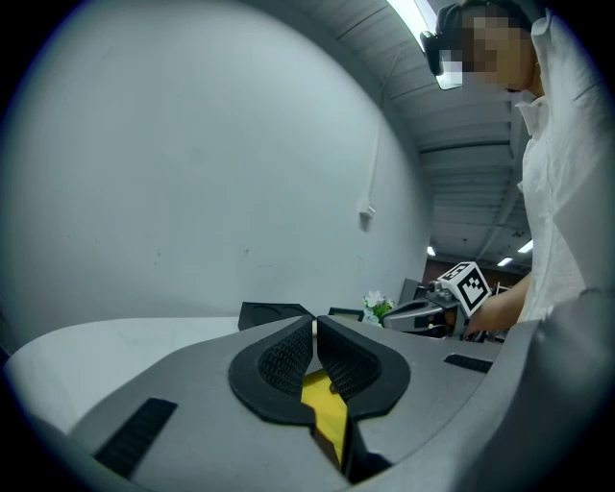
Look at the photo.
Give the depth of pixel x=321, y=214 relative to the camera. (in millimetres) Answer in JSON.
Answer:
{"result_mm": 590}
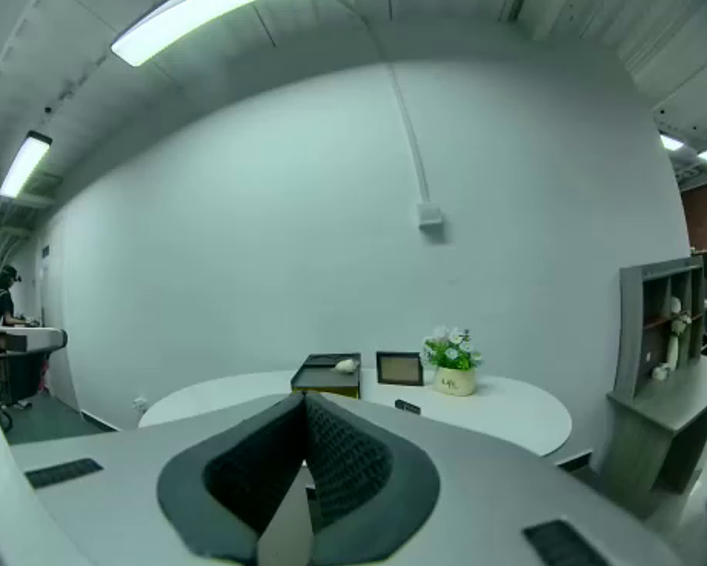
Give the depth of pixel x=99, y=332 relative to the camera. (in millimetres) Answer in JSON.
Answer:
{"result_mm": 1117}
